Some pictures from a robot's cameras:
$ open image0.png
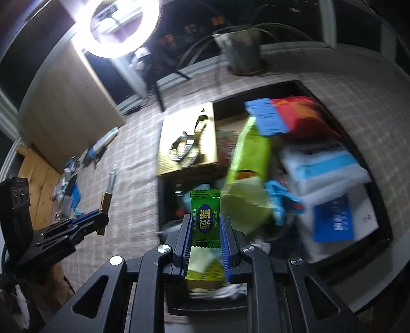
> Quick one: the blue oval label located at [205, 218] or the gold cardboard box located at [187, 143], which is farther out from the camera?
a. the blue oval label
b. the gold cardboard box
b
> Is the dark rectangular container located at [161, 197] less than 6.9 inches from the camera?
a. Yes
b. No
b
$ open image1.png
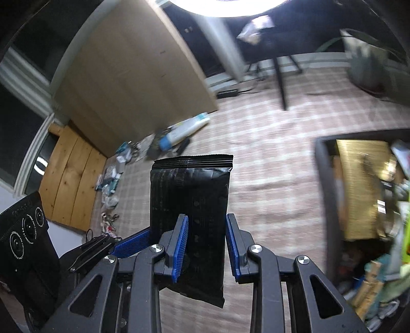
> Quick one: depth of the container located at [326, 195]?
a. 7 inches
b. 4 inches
a
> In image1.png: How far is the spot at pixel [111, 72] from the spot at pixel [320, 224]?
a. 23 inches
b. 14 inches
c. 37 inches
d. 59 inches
a
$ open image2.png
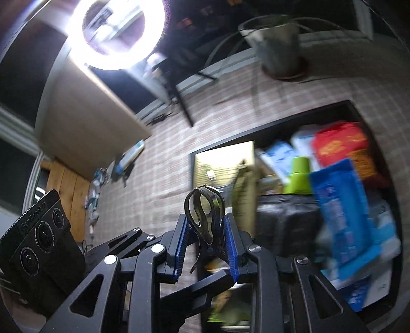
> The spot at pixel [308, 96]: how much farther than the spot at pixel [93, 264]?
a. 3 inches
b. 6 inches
b
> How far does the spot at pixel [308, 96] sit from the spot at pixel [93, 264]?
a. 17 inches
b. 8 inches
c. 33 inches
a
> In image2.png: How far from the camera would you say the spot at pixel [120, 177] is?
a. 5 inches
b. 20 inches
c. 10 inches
b
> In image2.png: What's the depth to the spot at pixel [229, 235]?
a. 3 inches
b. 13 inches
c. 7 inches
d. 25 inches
a
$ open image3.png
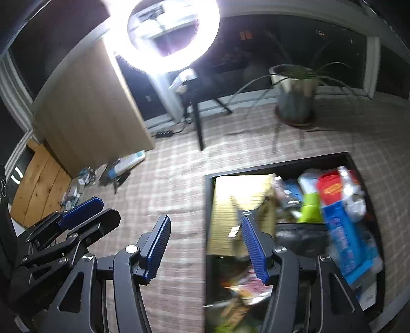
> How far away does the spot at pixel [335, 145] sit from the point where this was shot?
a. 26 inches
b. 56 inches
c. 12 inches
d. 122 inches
c
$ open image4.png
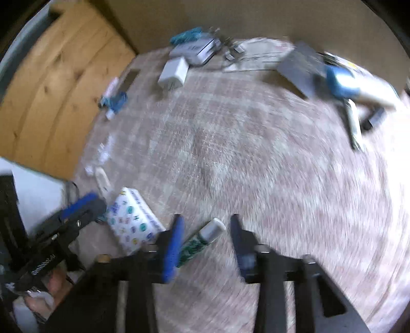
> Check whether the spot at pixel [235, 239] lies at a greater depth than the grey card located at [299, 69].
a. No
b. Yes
a
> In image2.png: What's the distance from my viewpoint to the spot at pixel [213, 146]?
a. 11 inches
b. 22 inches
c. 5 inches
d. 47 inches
a
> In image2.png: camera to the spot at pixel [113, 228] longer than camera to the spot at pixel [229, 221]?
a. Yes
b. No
a
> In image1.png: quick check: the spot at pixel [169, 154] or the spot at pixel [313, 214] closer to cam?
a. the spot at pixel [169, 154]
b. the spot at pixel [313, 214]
b
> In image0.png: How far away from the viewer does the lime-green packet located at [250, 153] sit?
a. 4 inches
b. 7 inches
b
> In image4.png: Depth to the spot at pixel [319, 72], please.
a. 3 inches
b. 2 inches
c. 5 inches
c
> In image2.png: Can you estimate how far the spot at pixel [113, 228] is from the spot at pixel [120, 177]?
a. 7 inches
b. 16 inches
a
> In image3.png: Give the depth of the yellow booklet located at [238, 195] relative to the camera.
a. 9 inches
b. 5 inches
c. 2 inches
a
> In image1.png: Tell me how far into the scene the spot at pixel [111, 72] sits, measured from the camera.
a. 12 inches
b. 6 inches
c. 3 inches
a
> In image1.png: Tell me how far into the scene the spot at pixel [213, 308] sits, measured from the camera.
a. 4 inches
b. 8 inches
b
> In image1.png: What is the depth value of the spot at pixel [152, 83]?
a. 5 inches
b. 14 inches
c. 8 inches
b
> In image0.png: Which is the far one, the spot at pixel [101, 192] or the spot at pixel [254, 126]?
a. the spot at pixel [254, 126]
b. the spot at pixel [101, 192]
b
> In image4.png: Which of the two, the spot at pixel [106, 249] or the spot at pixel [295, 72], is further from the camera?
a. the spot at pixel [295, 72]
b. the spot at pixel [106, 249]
b
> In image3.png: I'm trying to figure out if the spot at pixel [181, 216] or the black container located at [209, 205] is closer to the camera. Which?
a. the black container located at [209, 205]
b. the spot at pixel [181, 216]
a
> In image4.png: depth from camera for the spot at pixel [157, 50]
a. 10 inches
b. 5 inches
a
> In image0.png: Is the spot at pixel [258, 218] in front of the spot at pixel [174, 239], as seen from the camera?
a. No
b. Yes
a
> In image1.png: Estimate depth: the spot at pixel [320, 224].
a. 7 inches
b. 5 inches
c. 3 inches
a
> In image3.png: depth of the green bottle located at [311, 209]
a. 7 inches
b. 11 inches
a
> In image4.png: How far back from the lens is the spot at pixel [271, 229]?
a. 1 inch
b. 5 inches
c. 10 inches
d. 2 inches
b
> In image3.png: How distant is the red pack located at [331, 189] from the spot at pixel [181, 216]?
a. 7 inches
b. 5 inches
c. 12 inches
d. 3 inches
c
